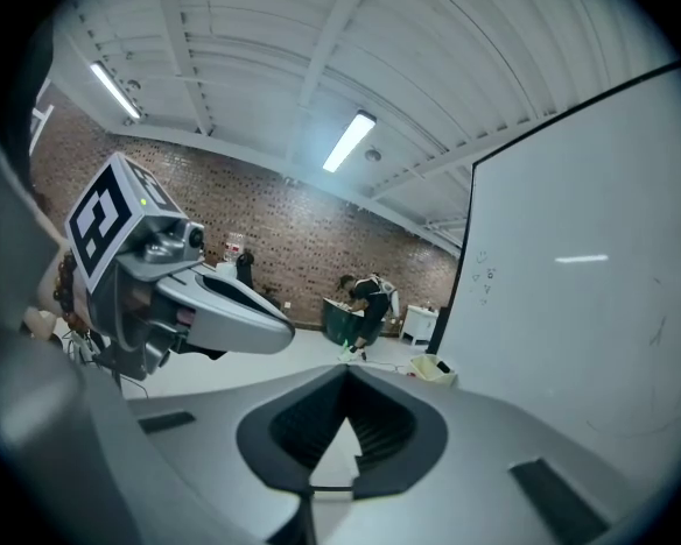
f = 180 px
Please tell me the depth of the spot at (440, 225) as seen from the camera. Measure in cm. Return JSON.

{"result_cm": 345.5}

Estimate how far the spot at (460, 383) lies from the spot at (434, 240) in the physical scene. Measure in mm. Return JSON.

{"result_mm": 4371}

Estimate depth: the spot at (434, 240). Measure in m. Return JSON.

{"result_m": 4.076}

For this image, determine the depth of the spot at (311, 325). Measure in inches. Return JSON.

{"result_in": 123.4}

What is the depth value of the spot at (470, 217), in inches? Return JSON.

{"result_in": 20.2}

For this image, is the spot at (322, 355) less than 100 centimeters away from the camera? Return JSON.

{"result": false}

